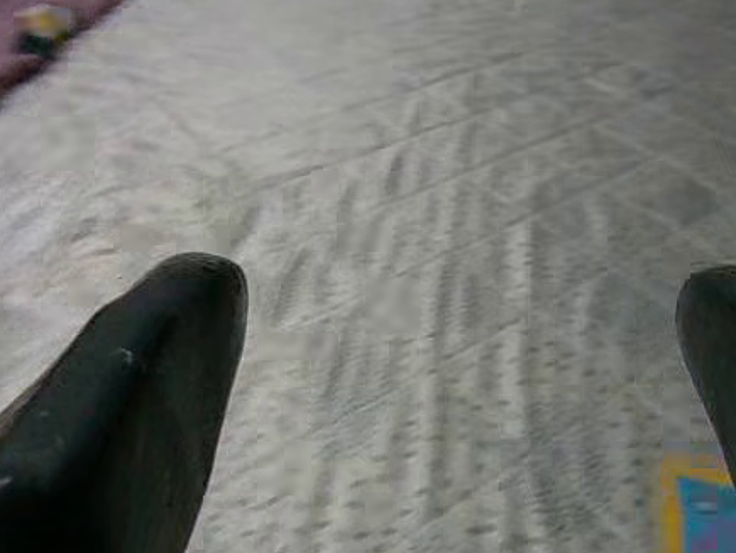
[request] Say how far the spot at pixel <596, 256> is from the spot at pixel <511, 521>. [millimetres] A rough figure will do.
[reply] Straight line: 270 mm.
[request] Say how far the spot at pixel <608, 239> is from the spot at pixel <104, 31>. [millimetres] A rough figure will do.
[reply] Straight line: 802 mm.
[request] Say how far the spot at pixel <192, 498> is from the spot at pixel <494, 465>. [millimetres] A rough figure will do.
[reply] Straight line: 388 mm.
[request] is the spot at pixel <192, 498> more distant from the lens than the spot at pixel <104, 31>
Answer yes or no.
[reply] No
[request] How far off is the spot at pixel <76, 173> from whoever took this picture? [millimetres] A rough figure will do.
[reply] The spot at pixel <76, 173> sits about 744 mm away.
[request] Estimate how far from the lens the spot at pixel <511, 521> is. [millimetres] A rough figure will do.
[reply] Depth: 419 mm.
